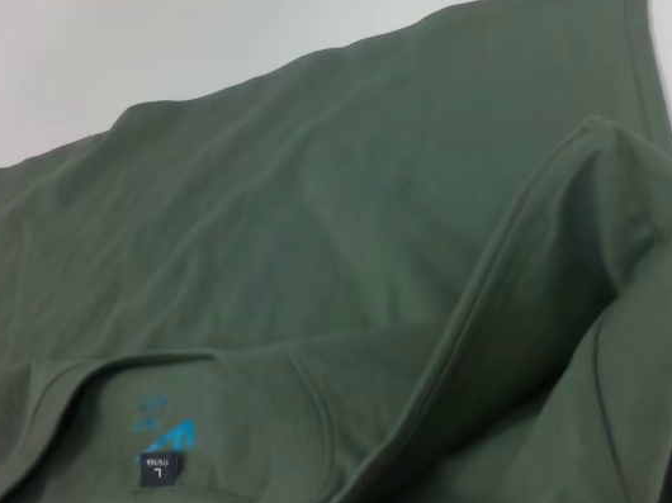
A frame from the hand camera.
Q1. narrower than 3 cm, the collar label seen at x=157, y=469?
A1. Yes

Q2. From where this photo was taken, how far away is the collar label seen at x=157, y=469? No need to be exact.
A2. Around 32 cm

